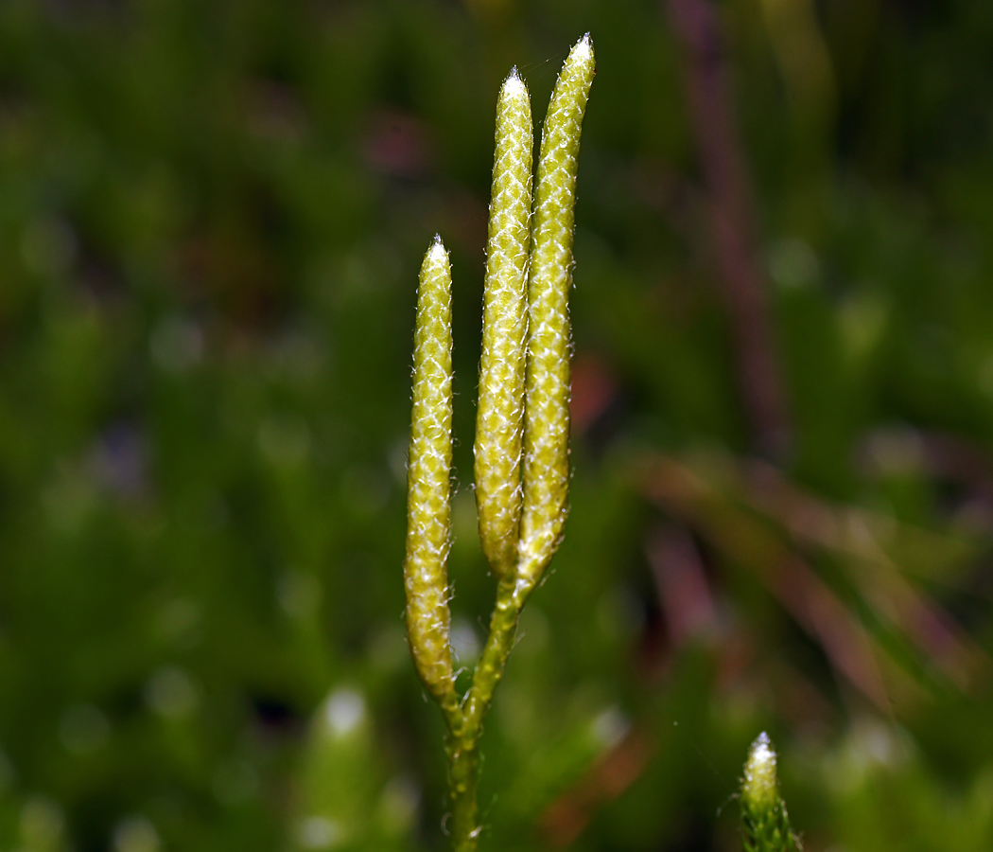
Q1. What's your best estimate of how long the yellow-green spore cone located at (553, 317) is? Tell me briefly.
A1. Roughly 4.1 centimeters.

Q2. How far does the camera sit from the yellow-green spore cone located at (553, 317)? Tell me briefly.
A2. Around 12.4 centimeters.

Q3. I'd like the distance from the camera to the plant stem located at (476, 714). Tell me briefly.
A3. Close to 12.6 centimeters.

